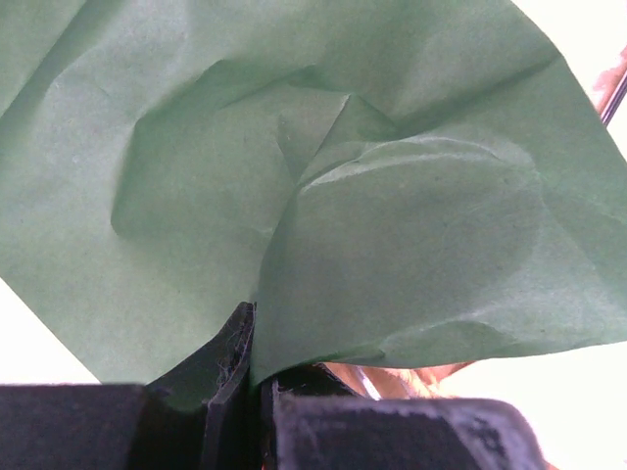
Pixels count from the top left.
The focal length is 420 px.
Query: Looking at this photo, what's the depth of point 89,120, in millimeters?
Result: The z-distance from the camera to point 89,120 is 239 millimeters.
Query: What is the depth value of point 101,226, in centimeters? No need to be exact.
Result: Along the camera's viewing axis, point 101,226 is 25 centimeters out.
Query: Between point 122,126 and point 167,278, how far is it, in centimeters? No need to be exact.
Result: Point 167,278 and point 122,126 are 9 centimeters apart.
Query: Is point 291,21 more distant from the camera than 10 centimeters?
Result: yes
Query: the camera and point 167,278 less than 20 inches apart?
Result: yes
